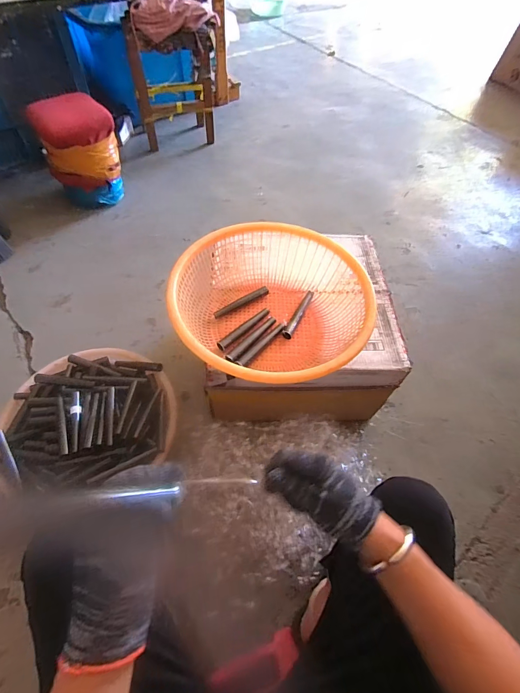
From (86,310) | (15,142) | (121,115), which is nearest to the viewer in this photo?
(86,310)

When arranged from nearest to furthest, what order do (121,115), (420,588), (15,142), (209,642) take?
(420,588), (209,642), (15,142), (121,115)

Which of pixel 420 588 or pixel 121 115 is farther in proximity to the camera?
pixel 121 115

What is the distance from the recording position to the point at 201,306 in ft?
2.464

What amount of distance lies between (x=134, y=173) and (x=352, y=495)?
165.9cm

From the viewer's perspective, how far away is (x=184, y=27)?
1251mm

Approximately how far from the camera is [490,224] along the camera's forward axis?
1.468 m

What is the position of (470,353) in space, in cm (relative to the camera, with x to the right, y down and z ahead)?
(70.6, 2.3, 111.4)

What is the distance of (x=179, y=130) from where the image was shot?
1.663 metres

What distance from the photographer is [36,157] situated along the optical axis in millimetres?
1482

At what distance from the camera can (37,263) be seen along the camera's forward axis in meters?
1.204

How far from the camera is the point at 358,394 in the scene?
0.885m

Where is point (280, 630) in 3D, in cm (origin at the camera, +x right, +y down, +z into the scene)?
(4.0, 56.1, 65.6)

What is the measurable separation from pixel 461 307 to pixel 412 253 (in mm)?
289

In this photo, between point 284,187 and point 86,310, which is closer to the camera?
point 86,310

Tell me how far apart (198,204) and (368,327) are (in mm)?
1100

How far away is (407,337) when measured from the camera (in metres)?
1.171

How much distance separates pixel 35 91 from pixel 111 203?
538mm

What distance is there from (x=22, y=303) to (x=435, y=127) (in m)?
2.170

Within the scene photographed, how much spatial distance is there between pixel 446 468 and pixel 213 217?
1207 mm

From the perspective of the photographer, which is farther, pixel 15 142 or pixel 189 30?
pixel 15 142

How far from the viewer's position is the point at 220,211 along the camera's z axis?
55.75 inches

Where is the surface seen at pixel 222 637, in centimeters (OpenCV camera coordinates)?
(-7.7, 59.8, 68.5)
